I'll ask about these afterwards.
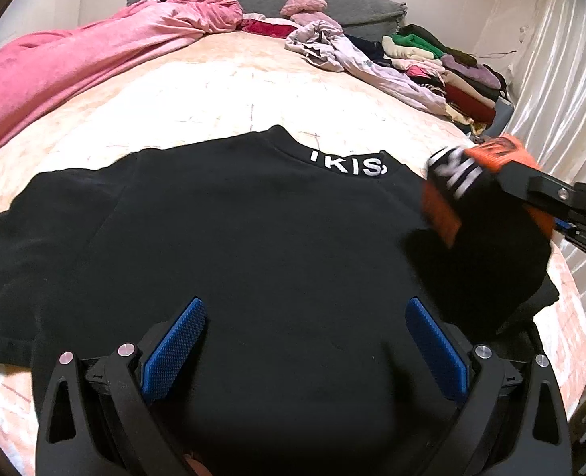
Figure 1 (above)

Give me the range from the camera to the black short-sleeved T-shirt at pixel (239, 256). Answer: 135 millimetres
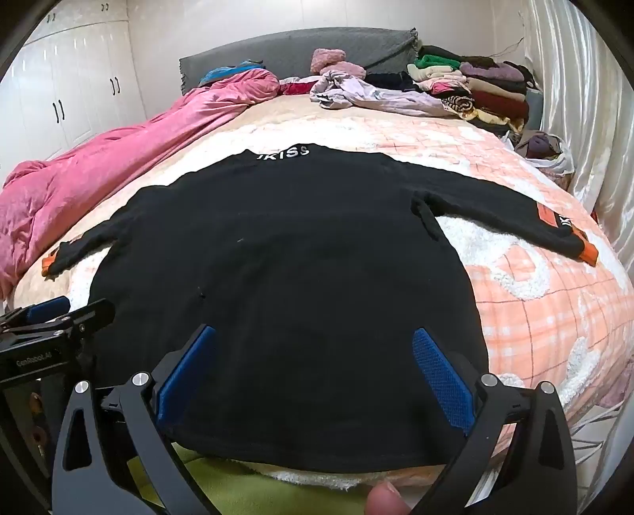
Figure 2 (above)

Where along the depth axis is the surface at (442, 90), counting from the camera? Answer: 1163 millimetres
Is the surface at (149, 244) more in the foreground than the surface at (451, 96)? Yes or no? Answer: Yes
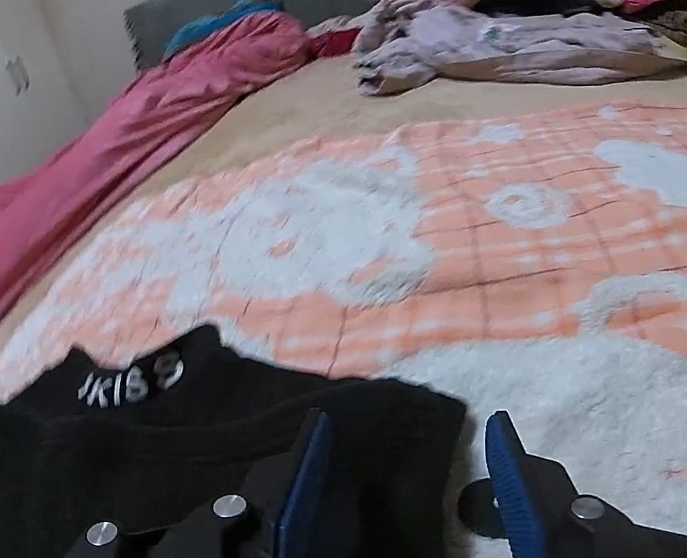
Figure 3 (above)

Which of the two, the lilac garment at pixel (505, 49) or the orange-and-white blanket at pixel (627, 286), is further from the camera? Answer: The lilac garment
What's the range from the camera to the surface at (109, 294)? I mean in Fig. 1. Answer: 94 millimetres
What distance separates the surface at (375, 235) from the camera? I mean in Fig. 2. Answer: 232 millimetres
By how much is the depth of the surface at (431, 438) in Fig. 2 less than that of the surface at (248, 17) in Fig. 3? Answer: 1234 millimetres
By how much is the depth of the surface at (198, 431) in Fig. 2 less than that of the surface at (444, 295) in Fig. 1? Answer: 38 millimetres
